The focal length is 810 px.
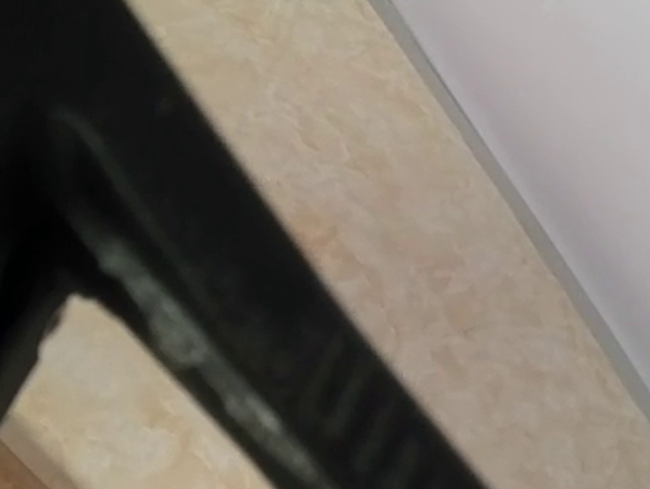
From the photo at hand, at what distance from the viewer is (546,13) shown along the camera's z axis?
54.4cm

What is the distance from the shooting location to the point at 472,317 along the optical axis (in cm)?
49.1

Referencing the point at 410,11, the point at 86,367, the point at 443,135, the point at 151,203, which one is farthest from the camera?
the point at 410,11

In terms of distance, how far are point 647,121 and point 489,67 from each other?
144 mm

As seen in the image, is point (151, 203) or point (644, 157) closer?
point (151, 203)

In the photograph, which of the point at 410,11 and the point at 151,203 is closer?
the point at 151,203

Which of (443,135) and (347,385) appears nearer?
(347,385)

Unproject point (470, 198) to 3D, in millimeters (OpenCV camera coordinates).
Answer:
(101, -32, 553)

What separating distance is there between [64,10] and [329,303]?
32mm

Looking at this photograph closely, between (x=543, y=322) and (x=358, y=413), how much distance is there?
0.466 m

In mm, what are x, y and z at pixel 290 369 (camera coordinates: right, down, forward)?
(-3, 10, 66)

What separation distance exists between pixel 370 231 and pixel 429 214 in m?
0.050

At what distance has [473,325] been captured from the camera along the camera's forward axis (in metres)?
0.488

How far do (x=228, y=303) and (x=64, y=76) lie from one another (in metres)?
0.022

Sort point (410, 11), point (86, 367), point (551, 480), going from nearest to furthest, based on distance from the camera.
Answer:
point (86, 367), point (551, 480), point (410, 11)

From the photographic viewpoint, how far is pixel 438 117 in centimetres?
59.2

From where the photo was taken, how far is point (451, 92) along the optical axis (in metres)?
0.626

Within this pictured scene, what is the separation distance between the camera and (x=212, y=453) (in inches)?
15.08

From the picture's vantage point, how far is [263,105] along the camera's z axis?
1.757 ft

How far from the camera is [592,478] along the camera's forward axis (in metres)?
0.452

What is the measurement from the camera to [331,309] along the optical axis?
6.9 centimetres

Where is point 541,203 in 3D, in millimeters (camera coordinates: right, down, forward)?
(159, -31, 581)

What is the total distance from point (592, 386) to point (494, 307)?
8.2cm
